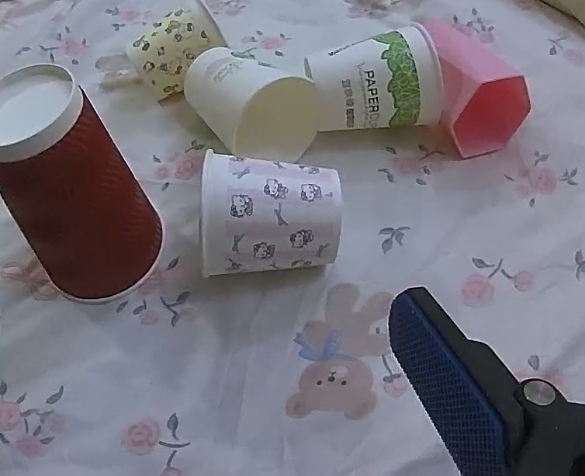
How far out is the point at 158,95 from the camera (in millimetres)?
345

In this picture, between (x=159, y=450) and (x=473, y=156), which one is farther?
(x=473, y=156)

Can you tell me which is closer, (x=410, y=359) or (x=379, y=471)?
(x=410, y=359)

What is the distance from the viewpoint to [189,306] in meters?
0.272

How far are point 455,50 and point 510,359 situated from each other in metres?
0.191

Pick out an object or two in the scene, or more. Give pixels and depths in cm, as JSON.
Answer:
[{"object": "plain white cup", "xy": [251, 103], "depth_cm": 26.5}, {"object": "cartoon-print cup", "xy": [273, 213], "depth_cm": 23.6}, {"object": "yellow patterned cup", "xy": [170, 49], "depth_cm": 32.0}, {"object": "green-banded cup", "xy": [375, 89], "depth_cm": 28.5}, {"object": "pink hexagonal cup", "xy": [484, 99], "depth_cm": 27.8}]

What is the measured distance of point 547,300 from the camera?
24.9 centimetres

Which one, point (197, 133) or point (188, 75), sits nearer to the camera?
point (188, 75)

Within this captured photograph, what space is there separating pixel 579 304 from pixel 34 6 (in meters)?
0.594

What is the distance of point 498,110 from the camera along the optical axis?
0.947 feet

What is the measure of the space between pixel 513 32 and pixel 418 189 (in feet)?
0.613

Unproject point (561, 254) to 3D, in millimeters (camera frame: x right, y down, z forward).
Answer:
(167, 17, 262)

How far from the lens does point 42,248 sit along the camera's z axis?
234 millimetres

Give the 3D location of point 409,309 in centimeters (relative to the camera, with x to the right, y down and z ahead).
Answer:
(2.8, 1.7, 11.0)

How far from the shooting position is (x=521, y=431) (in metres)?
0.072

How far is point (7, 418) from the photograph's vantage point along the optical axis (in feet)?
0.730

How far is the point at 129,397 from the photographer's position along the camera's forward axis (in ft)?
0.784

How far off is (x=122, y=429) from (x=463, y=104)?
271 mm
